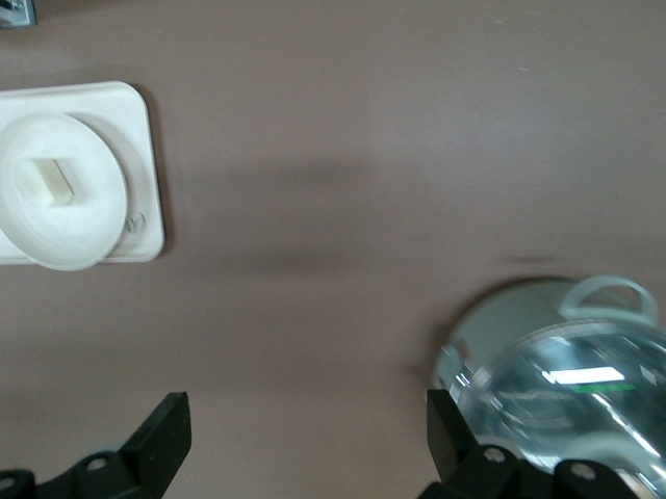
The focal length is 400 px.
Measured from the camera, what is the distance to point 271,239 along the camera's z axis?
50.6cm

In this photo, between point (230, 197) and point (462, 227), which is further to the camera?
point (230, 197)

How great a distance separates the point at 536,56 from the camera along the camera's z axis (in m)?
0.417

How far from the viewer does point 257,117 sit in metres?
0.475

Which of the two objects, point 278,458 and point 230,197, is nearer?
point 230,197

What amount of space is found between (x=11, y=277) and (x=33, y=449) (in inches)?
11.46

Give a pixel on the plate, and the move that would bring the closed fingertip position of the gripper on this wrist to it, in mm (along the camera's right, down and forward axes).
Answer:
(42, 244), offset (-398, -69, 391)

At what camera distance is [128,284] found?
551 mm

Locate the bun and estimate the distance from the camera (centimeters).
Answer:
(54,179), 53.0 centimeters

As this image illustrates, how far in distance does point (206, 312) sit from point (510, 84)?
45.9cm

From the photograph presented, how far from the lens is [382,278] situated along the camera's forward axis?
0.494 m

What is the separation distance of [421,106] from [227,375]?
430 mm

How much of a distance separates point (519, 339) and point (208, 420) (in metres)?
0.444

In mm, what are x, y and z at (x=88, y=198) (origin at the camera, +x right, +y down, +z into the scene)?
(-327, -70, 529)

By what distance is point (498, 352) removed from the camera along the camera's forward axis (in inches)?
14.70

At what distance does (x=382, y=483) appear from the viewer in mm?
558

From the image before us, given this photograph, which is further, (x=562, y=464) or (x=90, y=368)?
(x=90, y=368)

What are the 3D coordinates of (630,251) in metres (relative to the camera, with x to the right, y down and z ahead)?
(0.328, 0.000, 0.444)

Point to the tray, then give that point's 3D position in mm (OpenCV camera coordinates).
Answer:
(144, 146), at (-240, -132, 502)

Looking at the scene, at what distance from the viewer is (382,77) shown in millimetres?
445
